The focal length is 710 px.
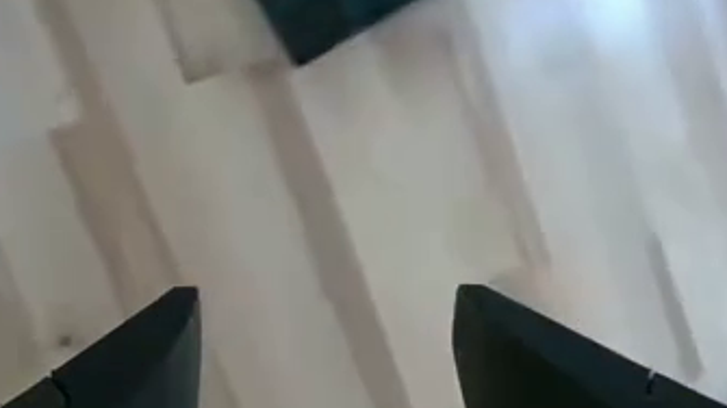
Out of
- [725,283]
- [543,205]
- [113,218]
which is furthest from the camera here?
[725,283]

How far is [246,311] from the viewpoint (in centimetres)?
27.8

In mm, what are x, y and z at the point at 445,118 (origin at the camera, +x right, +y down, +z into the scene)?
(37, -40, 333)

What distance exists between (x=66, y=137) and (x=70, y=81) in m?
0.021

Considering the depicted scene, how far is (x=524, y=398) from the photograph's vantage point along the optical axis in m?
0.086

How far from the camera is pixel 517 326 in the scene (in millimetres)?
92

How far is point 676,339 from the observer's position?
0.401 meters

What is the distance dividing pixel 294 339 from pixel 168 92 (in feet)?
0.366

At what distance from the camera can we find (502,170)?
1.143ft

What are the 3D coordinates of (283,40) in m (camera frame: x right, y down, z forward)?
(-0.034, -0.068, 0.292)

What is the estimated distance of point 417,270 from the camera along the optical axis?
12.62 inches

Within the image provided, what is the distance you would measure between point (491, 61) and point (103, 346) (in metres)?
0.296

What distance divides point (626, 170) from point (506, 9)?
0.355 ft

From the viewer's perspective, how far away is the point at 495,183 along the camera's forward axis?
13.61 inches

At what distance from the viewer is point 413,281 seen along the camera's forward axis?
31.9 centimetres

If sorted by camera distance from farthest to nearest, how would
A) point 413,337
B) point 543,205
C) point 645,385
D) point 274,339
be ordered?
point 543,205, point 413,337, point 274,339, point 645,385

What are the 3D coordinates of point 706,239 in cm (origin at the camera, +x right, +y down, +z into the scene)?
(18.9, 2.0, 41.7)

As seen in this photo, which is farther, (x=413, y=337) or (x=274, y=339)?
(x=413, y=337)

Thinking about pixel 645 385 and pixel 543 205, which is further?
pixel 543 205

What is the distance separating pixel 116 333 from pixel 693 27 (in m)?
0.419

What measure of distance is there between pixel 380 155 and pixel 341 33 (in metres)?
0.055

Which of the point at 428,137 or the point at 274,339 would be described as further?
the point at 428,137

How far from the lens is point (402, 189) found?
31.9 centimetres
